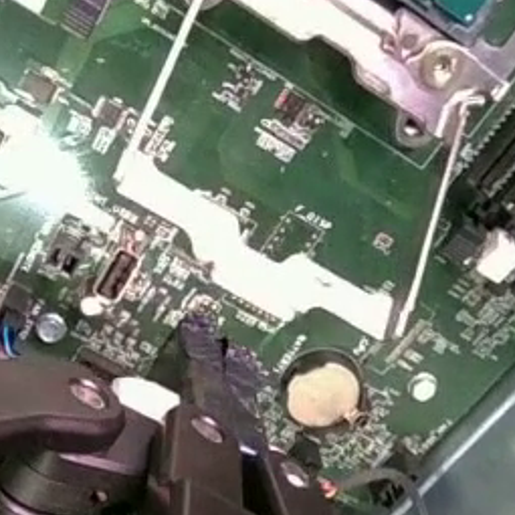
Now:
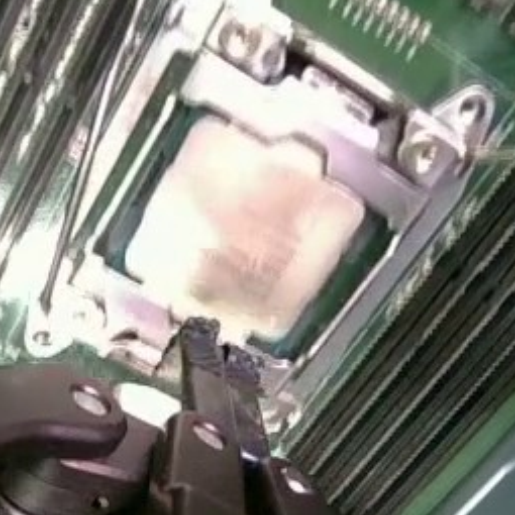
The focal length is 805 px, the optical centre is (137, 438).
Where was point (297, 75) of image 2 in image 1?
out of view
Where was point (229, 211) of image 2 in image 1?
out of view
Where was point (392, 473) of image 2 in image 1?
out of view
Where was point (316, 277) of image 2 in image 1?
out of view
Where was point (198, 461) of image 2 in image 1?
on the gripper
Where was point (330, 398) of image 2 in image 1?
out of view
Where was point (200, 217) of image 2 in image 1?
out of view
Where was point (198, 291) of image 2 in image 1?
out of view
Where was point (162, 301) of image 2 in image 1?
out of view
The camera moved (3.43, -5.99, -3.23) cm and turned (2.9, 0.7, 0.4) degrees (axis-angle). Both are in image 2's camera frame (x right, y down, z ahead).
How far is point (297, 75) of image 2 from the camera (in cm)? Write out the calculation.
Same point in image 1: out of view, so can't triangulate
Depth by eye: about 16.6 cm
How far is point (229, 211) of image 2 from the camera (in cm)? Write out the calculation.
Same point in image 1: out of view, so can't triangulate
Depth by eye: about 17.5 cm
